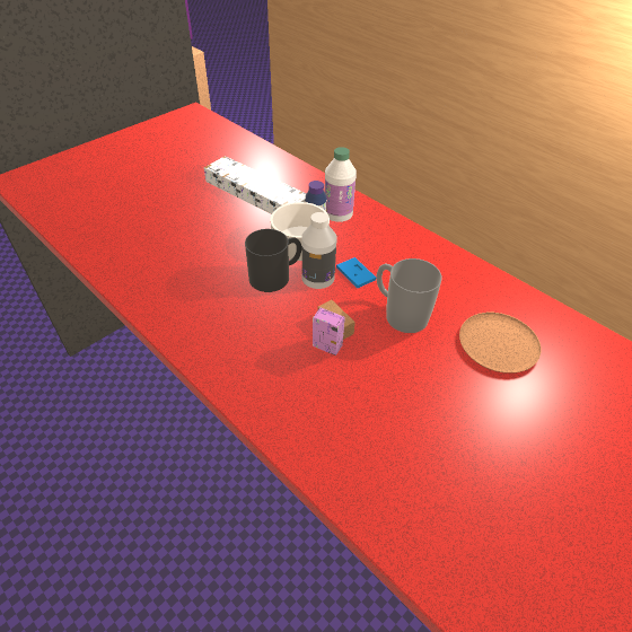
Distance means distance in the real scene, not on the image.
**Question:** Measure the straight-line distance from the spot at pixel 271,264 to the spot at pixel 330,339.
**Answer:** 7.0 in

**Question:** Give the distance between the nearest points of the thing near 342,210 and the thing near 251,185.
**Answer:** 1.2 in

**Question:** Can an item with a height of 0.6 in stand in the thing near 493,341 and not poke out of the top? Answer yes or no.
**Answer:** No

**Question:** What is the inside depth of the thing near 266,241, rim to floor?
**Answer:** 3.2 in

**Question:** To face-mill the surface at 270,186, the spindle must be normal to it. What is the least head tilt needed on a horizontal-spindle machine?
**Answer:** 90°

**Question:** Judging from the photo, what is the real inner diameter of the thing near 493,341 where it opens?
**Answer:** 5.1 in

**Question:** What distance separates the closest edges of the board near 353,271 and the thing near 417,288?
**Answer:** 1.8 in

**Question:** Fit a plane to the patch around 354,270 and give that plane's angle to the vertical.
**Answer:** 87°

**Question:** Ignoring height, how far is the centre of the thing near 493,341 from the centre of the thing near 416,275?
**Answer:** 6.2 in

